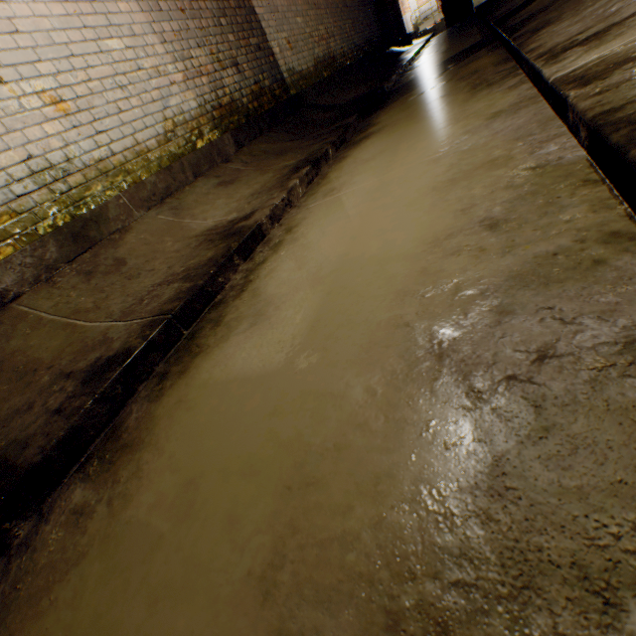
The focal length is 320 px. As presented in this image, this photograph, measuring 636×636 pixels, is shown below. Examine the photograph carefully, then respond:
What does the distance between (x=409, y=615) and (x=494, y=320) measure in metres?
0.58

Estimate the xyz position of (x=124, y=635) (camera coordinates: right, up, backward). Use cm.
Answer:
(-36, -59, -59)

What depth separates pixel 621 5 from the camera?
1736mm

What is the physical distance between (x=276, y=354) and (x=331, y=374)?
265 millimetres

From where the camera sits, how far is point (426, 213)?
132cm

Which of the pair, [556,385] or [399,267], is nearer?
[556,385]

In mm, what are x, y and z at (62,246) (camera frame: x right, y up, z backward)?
(-1888, 524, -2346)

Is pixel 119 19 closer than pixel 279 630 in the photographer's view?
No

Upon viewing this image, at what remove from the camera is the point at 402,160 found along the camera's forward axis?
204cm

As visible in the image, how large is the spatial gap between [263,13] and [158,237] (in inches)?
206

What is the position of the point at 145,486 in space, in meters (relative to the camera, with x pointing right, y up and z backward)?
(-0.47, -0.46, -0.88)

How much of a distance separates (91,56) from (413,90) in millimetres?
3603

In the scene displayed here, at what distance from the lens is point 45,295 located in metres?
2.05

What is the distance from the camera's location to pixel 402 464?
59 centimetres

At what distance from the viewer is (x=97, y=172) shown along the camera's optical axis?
2736mm

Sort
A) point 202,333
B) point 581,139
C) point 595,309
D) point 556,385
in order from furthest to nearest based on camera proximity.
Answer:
point 202,333 → point 581,139 → point 595,309 → point 556,385

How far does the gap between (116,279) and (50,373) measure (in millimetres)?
820

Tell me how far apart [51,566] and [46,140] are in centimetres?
295

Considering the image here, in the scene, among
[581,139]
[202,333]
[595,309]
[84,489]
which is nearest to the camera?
[595,309]

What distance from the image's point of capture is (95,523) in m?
0.86

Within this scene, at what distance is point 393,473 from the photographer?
23.0 inches

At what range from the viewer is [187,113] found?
365 centimetres
